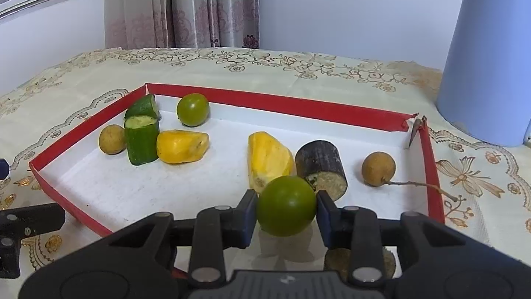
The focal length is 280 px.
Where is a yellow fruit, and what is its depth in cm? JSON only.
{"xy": [175, 145], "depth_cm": 21.6}
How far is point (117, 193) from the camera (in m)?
0.191
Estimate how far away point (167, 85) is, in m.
0.307
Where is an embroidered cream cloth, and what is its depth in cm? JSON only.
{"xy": [519, 180], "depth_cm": 20.4}
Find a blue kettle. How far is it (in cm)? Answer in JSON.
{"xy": [494, 94], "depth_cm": 24.9}
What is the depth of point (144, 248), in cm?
6.3
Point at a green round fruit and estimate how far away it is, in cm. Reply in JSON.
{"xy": [285, 208], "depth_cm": 12.3}
